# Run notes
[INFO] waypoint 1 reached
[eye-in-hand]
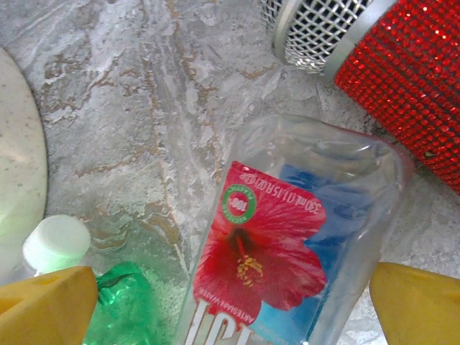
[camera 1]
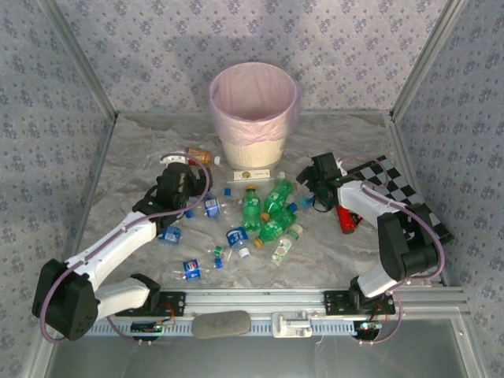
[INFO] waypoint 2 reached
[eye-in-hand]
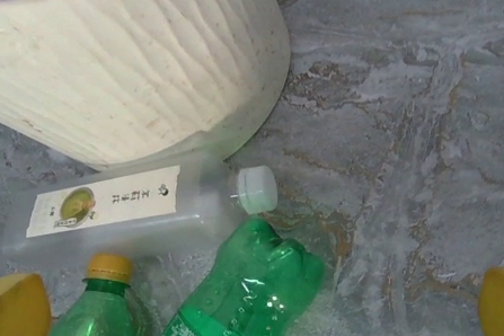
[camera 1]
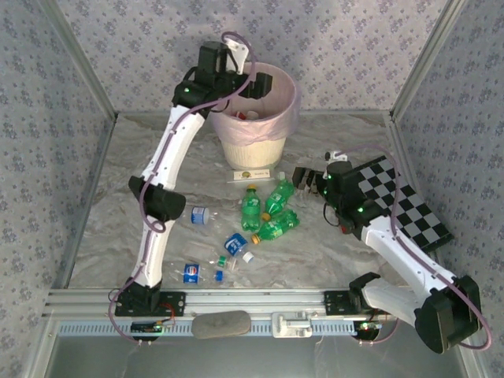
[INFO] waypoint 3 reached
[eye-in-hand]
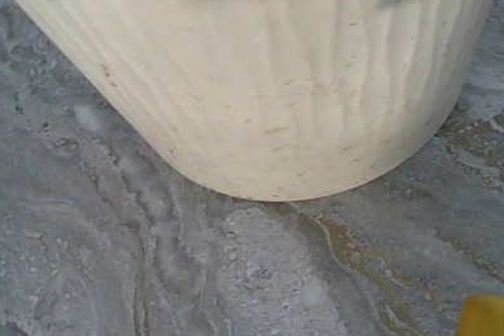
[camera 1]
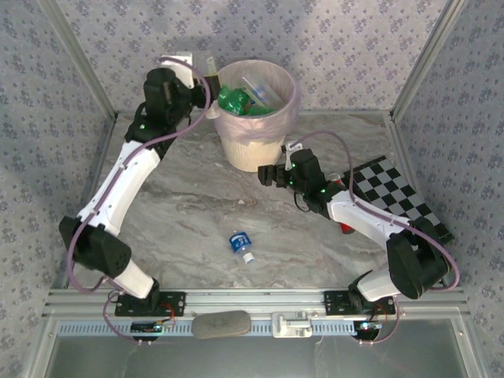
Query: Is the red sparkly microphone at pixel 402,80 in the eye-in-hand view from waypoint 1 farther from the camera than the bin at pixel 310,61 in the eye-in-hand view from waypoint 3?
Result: nope
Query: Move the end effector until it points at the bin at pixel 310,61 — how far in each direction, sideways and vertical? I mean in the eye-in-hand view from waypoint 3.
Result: 1.2 inches right and 1.1 inches up
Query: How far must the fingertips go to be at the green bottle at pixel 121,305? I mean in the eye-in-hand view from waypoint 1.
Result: roughly 2.9 inches
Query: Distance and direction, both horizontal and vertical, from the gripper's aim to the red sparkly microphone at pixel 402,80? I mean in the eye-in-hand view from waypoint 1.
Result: 1.9 inches right and 2.4 inches up
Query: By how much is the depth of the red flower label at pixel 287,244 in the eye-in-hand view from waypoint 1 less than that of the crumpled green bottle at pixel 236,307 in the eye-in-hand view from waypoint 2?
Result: 5.9 inches
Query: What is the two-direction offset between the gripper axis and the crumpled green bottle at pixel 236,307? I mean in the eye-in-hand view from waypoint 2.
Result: 0.5 inches left and 4.5 inches down
